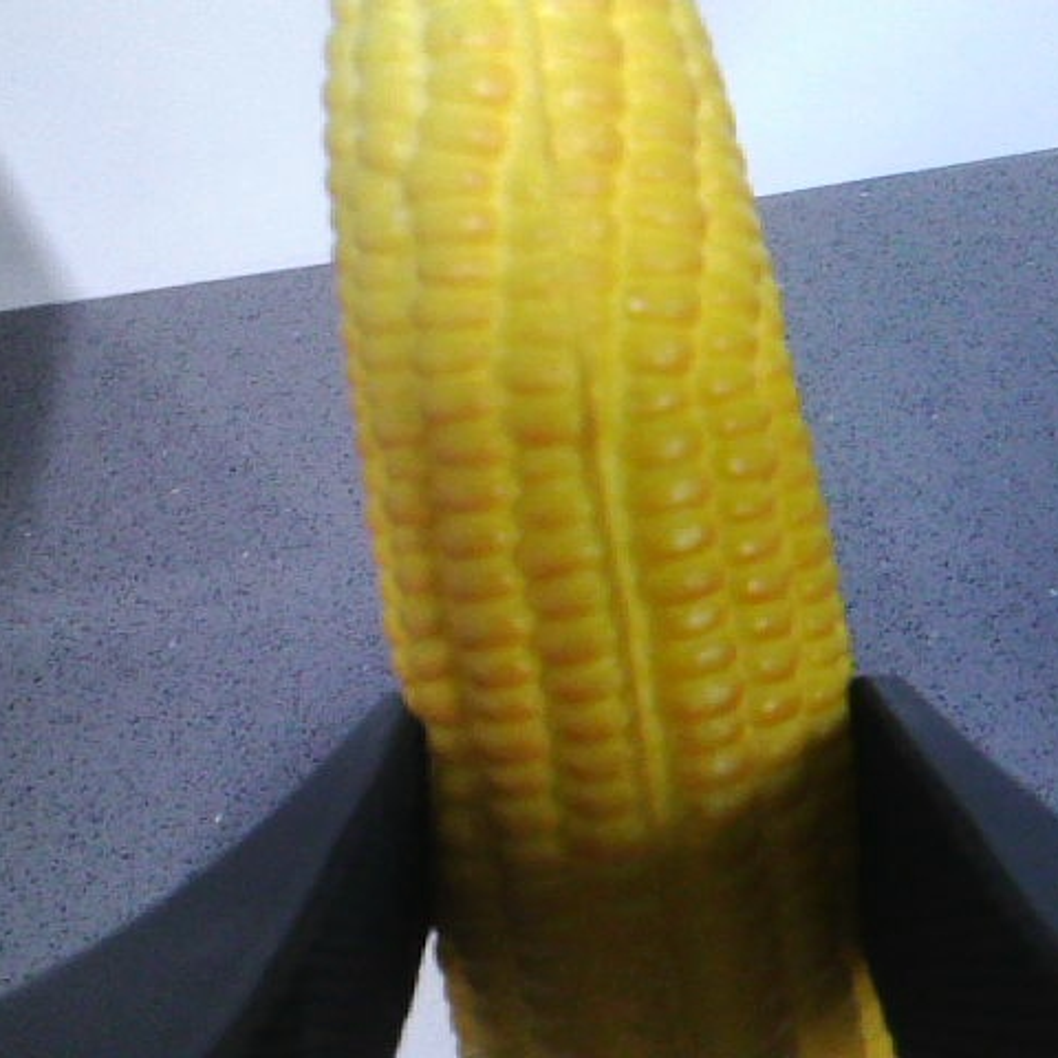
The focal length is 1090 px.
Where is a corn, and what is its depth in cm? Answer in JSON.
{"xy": [600, 516], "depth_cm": 9.1}
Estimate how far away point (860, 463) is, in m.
0.48
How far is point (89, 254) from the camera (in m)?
0.58
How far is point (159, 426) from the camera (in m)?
0.55
